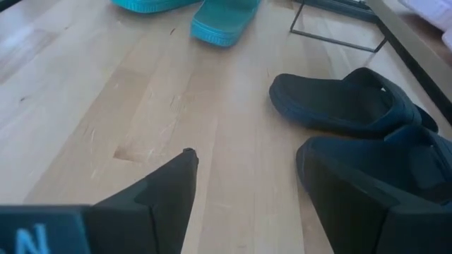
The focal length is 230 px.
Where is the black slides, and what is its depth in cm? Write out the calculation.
Pixel: (339, 102)
Edges: (272, 102), (412, 102)
Size in pixels = 412 - 272 = 140 px
Actual size ≈ 18.1 cm
Distance from the camera = focal length * actual size / size in pixels = 230 * 18.1 / 140 = 29.7 cm
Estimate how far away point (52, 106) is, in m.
0.243
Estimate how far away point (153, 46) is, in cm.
34.7
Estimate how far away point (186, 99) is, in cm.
29.0
